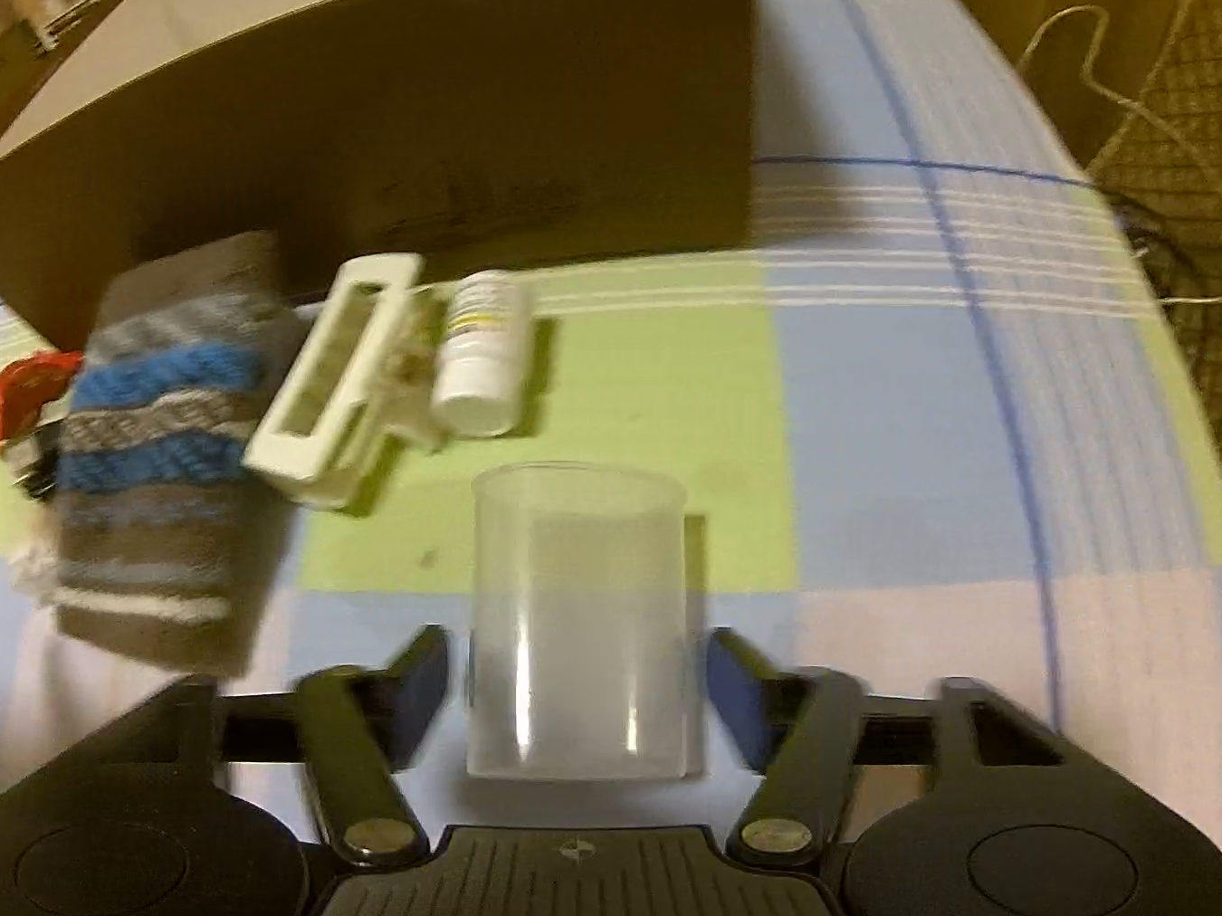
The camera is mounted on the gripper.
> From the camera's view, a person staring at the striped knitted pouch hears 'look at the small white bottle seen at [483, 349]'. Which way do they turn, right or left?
right
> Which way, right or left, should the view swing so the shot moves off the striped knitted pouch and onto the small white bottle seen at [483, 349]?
right
